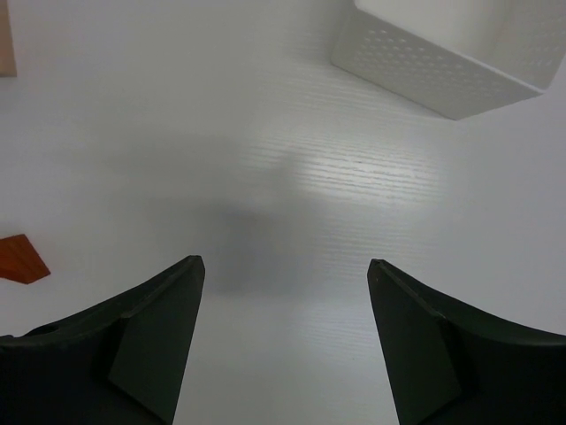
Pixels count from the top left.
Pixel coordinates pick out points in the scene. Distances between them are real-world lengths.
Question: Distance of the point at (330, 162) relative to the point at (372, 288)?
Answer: roughly 17 cm

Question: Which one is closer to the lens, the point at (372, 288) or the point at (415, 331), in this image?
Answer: the point at (415, 331)

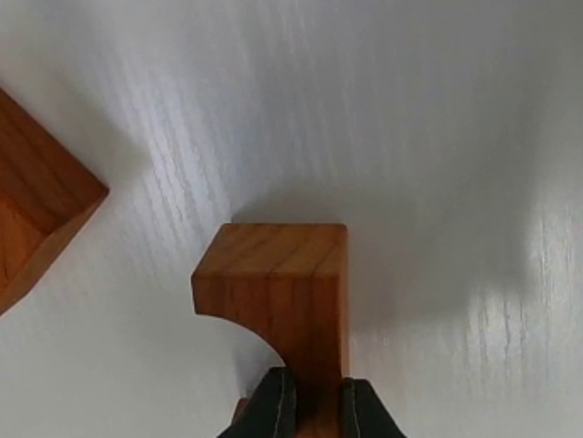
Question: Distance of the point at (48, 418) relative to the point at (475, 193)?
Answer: roughly 14 cm

